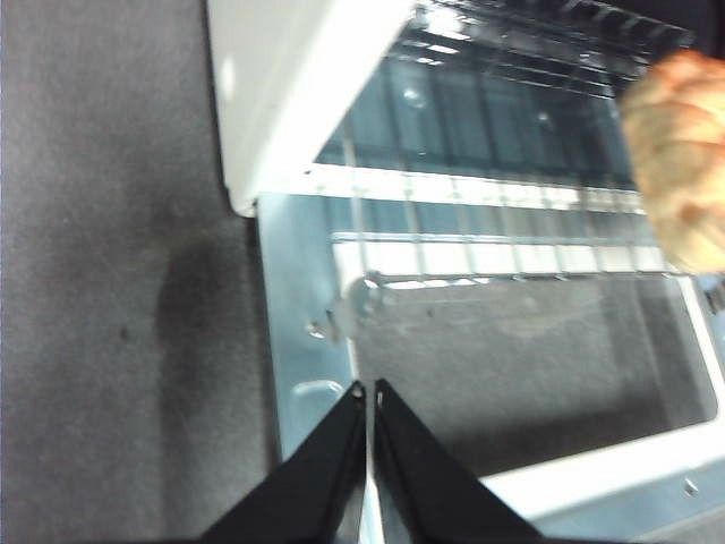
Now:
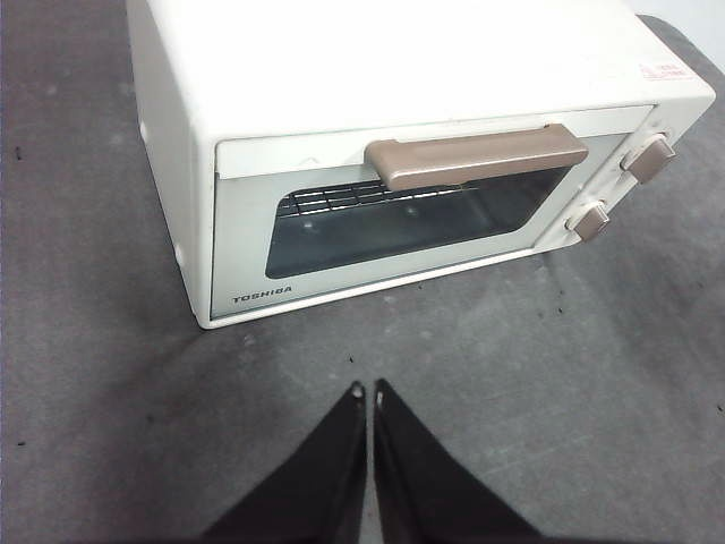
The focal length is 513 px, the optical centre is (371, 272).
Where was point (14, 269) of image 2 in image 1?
out of view
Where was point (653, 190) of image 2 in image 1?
out of view
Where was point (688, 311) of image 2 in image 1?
out of view
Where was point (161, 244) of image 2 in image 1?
[186, 58]
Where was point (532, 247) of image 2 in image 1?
hidden
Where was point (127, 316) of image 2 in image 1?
[114, 158]
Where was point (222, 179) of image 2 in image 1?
out of view
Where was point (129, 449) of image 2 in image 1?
[83, 376]
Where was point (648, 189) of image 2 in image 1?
out of view
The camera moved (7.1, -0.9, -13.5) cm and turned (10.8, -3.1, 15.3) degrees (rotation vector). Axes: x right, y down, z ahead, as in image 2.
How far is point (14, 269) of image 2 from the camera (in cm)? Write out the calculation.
In image 1: out of view, so can't triangulate
Depth by eye ≈ 37.2 cm
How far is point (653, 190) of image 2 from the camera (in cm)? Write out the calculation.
In image 1: out of view, so can't triangulate
Depth by eye ≈ 64.6 cm
